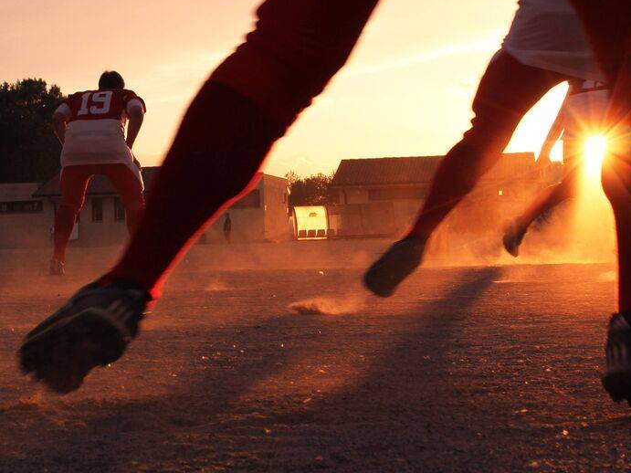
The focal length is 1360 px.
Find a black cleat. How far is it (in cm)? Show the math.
Position in the image: (83, 334)
Edges: (32, 373), (143, 289)
Size in the image = √((143 − 32)² + (373 − 289)²) = 139 px
True size ≈ 21.2 cm
Depth = focal length × true size / size in the image = 1360 × 21.2 / 139 = 207.4 cm
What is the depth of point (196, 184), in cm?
219.2
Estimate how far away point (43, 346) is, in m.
2.071
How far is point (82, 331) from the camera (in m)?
2.062
